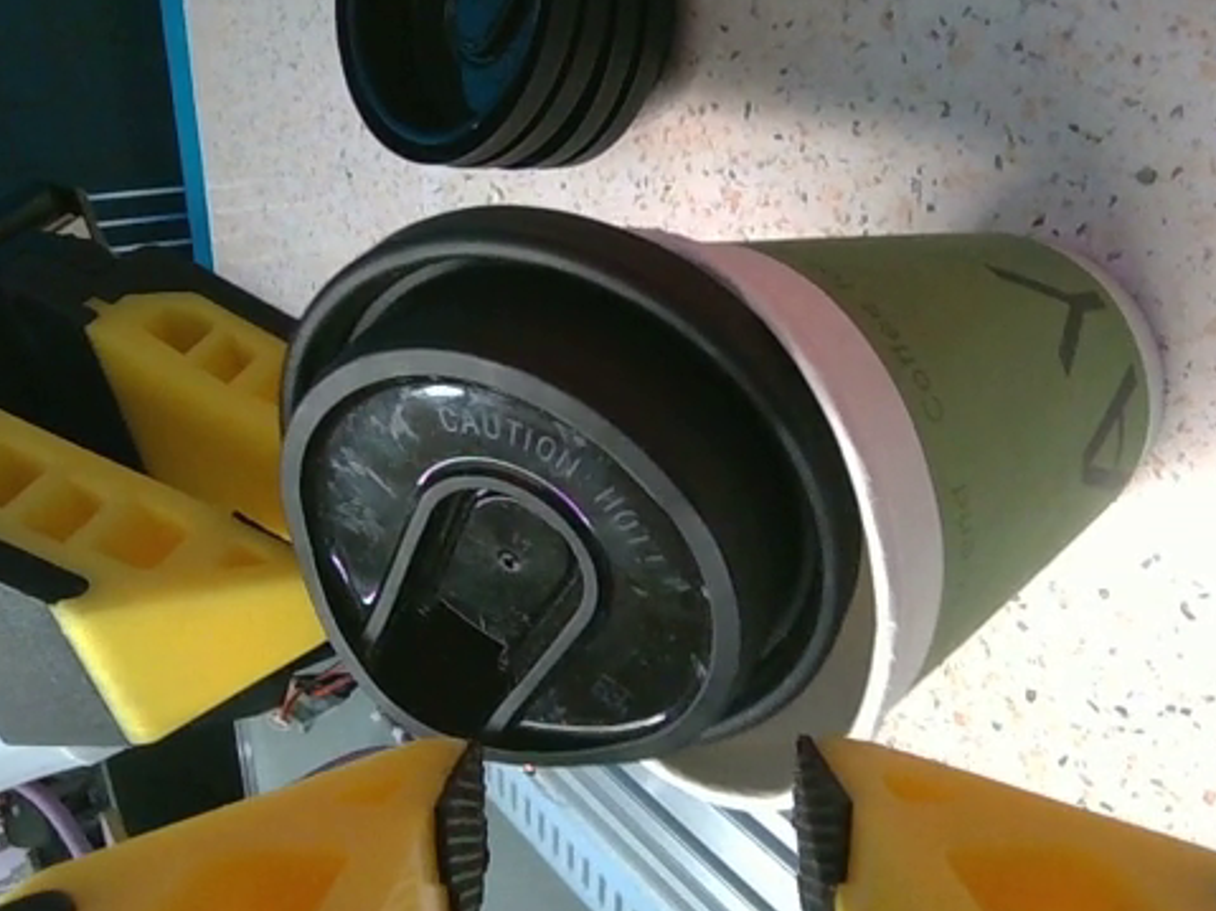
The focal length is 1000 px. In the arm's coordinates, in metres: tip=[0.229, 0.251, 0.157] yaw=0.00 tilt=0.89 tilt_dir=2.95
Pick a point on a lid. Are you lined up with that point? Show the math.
Lid: pixel (564, 544)
Where the gripper would land if lowered vertically: (927, 623)
Gap right in the image ≈ -0.032 m
Gap up in the image ≈ 0.009 m
Image right, in the arm's axes = (cos(yaw), sin(yaw)) = (cos(0.00), sin(0.00)) = (1.000, 0.000)
Image up, in the arm's axes = (-sin(yaw), cos(yaw)) = (0.000, 1.000)
Move = gap right * image right + gap up * image up = -0.032 * (1.000, 0.000) + 0.009 * (0.000, 1.000) = (-0.032, 0.009) m
Goal = tip + move = (0.229, 0.251) + (-0.032, 0.009) = (0.197, 0.260) m
Distance to move = sqrt((-0.032)^2 + 0.009^2) = 0.033 m
Lined up (within 0.02 m)? 0.033 >= 0.02, so no
